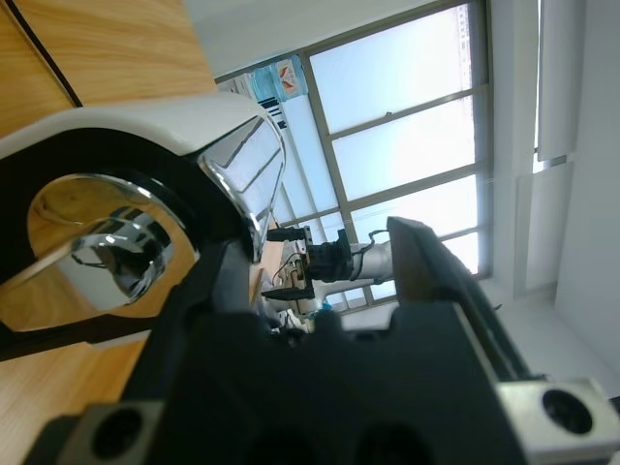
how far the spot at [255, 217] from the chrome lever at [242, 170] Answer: 1.1 in.
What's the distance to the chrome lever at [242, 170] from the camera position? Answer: 5.5 in.
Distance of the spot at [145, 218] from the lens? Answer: 4.5 in.
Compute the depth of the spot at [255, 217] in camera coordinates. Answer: 5.1 in.
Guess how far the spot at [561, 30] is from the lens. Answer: 70.7 in.
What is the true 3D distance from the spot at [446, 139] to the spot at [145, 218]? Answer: 109.2 in.
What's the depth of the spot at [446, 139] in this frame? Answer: 96.3 in.
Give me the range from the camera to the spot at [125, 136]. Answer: 4.1 in.
